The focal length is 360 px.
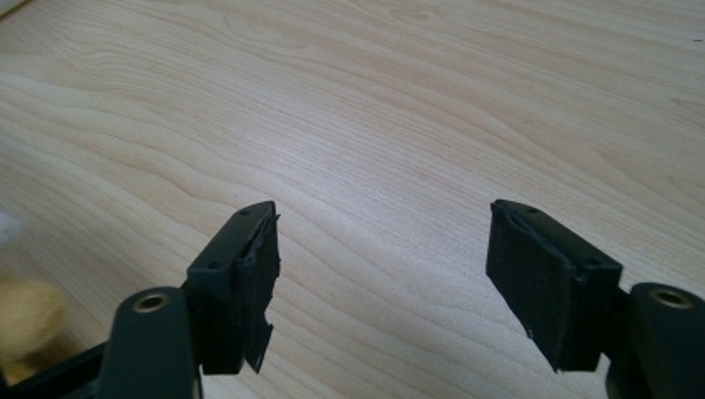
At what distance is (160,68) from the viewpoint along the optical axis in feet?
0.81

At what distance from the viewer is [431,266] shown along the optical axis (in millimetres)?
164

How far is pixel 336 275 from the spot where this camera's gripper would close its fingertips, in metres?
0.06

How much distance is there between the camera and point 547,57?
0.23 meters

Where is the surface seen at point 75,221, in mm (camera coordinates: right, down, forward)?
(-145, 12, 189)

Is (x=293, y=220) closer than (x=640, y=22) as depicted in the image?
Yes

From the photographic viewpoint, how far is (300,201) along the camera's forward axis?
0.18m

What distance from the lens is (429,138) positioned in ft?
0.66

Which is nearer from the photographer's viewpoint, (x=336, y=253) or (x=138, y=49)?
(x=336, y=253)

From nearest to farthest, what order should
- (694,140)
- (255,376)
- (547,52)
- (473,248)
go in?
1. (255,376)
2. (473,248)
3. (694,140)
4. (547,52)

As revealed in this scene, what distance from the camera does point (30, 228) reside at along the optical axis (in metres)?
0.19

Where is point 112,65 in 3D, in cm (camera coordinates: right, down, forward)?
(-16.9, -9.4, 25.3)

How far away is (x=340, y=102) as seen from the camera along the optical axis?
0.717 ft

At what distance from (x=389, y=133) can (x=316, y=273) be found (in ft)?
0.29

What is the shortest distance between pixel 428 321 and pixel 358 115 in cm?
12.1

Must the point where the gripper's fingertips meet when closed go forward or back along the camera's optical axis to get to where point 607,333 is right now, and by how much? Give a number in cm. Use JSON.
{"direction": "back", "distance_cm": 4.6}

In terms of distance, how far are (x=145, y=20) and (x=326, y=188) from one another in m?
0.22

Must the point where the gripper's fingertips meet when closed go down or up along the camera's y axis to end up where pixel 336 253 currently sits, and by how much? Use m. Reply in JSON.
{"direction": "down", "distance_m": 0.019}

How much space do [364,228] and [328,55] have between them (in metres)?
0.13

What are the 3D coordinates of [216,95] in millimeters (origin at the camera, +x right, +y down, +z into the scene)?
(-86, -66, 229)

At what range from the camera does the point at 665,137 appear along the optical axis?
0.19 meters

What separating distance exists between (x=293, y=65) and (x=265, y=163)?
0.260 ft

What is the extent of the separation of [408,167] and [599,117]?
11.2 cm

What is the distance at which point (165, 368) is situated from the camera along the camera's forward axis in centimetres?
5.2

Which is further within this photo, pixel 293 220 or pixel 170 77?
pixel 170 77

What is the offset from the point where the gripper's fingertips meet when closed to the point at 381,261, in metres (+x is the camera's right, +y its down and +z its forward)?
(0.005, 0.022, 0.054)

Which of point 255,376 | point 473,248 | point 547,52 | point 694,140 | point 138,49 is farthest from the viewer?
point 138,49
